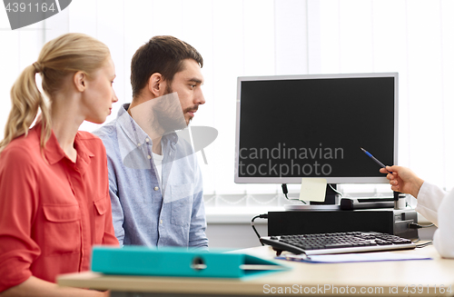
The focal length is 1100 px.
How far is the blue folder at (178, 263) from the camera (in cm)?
208.5
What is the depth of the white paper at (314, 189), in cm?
322.9
